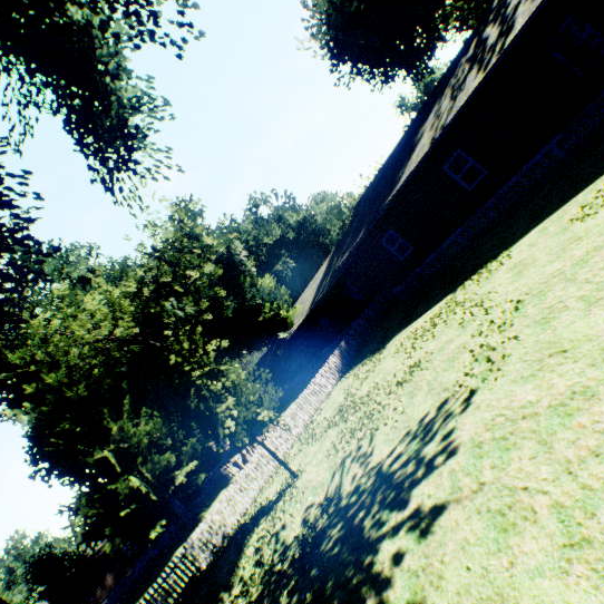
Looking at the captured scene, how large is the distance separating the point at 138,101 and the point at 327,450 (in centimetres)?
1593

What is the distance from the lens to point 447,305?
12937 mm

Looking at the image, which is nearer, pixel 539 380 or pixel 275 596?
pixel 539 380

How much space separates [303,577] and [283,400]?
1332 inches

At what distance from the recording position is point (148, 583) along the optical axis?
80.3ft

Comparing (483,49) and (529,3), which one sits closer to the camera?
(529,3)

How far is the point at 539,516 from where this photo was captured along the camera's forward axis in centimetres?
364

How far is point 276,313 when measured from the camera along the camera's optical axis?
36.6 meters

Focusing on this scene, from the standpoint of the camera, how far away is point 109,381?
29852 millimetres

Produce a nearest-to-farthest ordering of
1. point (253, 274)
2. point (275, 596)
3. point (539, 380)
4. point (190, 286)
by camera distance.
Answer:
point (539, 380) < point (275, 596) < point (190, 286) < point (253, 274)

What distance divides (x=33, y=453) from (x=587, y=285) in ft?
209

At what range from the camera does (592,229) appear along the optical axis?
7.84m

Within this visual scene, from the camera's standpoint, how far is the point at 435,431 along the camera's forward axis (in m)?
6.95

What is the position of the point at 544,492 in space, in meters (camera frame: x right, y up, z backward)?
(2.64, -2.08, -3.83)

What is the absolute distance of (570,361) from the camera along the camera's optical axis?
16.8ft

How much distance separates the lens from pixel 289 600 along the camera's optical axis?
6926 mm

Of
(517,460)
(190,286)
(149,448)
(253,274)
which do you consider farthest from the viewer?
(253,274)

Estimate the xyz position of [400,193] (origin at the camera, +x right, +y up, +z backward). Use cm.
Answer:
(489, 535, -1810)

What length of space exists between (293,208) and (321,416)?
36.5 meters

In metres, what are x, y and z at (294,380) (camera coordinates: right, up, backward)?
(-0.89, -9.29, -41.23)

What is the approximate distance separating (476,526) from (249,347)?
32.7 m

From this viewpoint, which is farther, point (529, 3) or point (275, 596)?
point (529, 3)

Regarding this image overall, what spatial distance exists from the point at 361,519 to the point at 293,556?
269 cm
